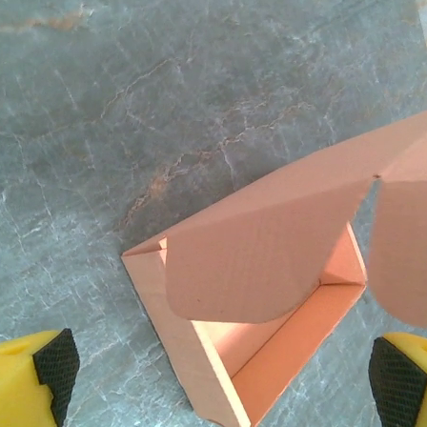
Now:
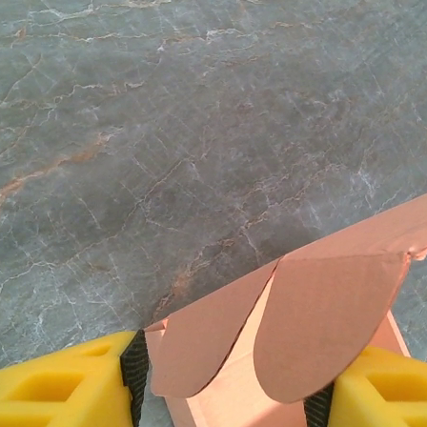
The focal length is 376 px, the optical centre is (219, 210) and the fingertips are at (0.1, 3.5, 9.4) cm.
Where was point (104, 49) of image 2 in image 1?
out of view
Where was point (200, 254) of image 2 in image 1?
[179, 161]
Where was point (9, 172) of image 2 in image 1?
out of view
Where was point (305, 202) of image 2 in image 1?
[278, 132]
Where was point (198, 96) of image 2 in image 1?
out of view
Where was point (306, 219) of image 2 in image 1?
[277, 149]
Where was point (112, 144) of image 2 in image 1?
[95, 21]
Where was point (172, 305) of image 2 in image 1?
[148, 207]
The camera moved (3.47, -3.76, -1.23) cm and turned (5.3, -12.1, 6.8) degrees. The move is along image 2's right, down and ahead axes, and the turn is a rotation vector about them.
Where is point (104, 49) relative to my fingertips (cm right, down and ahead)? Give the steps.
Match in image 1: out of view, so can't triangulate
Estimated depth ≈ 26.2 cm
Right of the camera ≈ -8.1 cm
Down from the camera ≈ -11.4 cm
From the fingertips = (right, down, depth) - fingertips = (-8.1, -11.4, 26.2) - (0.1, 3.5, 9.4) = (-8.2, -14.9, 16.8) cm
If I closed now, would that point be between the fingertips? no
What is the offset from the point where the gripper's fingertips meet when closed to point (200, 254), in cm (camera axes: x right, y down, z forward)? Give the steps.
Match in image 1: (179, 161)
Lens distortion: small
Corrected for the turn = (179, 161) rotated by (-5.3, 12.1, -6.8) degrees = (255, 196)
Shift in y = 196 - 254 = -58 px
Pixels from centre = 196 - 210 = -14 px
Depth = (focal length · move down - pixels from centre · move ahead) / shift = (376 · (-3.76) - (-14) · (-1.23)) / (-58) = (-1413.76 - 17.22) / (-58) = -1430.98 / (-58) = 24.7 cm
Right of the camera = (x - centre x) · depth / focal length = (200 - 219) · 24.7 / 376 = -1.2 cm
Down from the camera = (y - centre y) · depth / focal length = (254 - 210) · 24.7 / 376 = 2.9 cm
From the fingertips = (right, down, depth) - fingertips = (-1.2, 2.9, 24.7) - (0.1, 3.5, 9.4) = (-1.3, -0.6, 15.3) cm
If I closed now, would that point be between the fingertips? no
